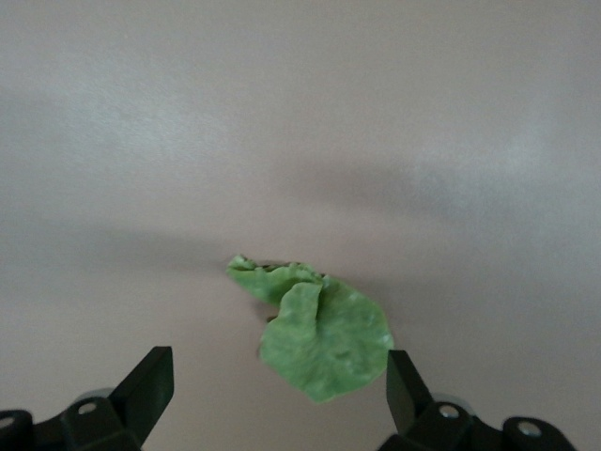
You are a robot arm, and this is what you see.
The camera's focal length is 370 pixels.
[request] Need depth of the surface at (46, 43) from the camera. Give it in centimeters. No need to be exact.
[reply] About 24 cm from the camera.
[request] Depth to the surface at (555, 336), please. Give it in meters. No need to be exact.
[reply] 0.31 m or so.
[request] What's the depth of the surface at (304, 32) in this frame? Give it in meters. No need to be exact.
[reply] Roughly 0.25 m from the viewpoint.
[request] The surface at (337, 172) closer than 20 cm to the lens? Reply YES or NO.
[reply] NO
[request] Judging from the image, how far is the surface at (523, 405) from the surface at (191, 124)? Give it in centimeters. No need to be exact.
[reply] Best guess: 37 cm.
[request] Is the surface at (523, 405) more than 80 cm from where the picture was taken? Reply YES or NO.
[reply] NO
